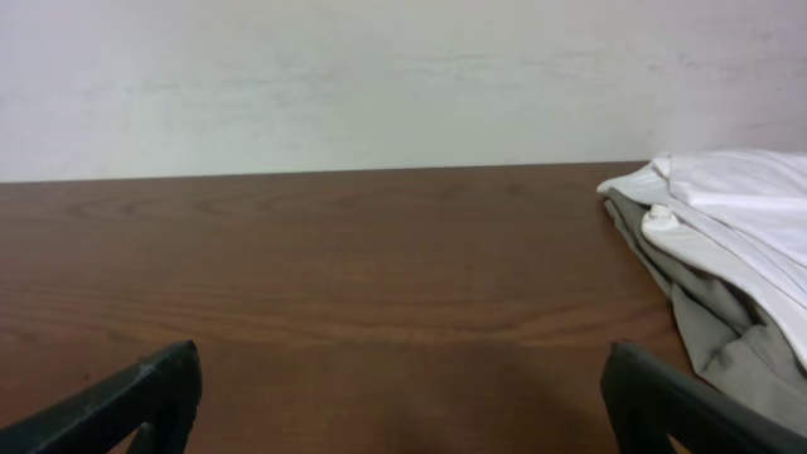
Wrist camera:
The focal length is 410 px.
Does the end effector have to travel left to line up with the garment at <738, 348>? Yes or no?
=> No
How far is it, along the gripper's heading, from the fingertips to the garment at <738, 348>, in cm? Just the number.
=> 13.3
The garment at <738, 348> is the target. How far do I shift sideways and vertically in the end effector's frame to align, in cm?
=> right: 21.6, down: 10.8
